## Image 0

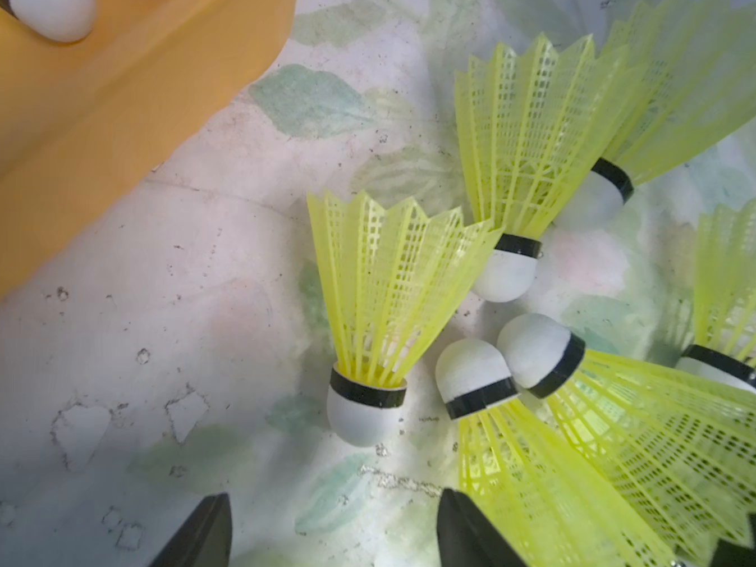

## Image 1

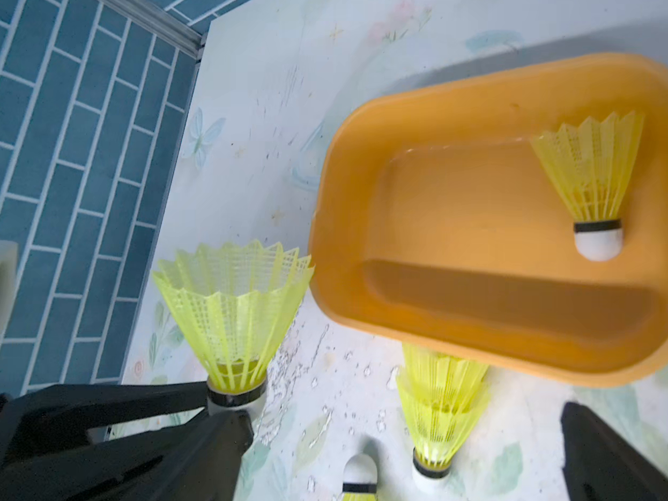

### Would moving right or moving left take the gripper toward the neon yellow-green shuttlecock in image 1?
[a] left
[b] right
b

